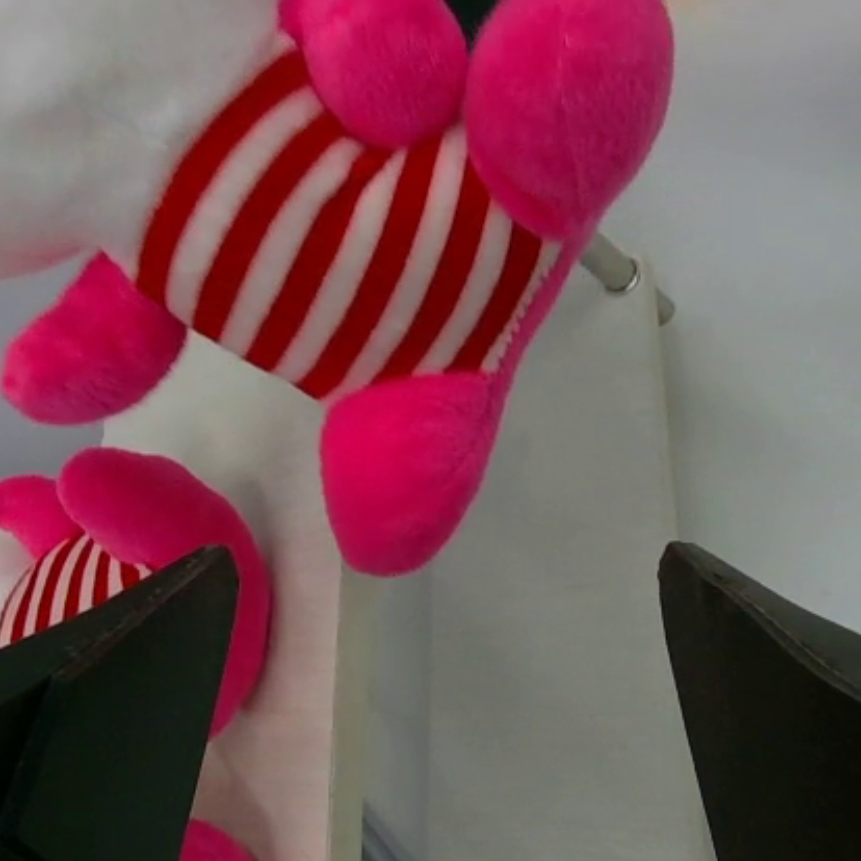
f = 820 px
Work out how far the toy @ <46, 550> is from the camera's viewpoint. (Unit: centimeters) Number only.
30.9

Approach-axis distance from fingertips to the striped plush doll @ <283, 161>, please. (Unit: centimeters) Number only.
5.1

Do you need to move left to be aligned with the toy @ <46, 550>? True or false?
true

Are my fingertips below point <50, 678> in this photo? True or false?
false

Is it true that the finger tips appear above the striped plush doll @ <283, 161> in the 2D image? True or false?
false

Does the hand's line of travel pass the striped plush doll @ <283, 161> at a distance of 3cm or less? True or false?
false

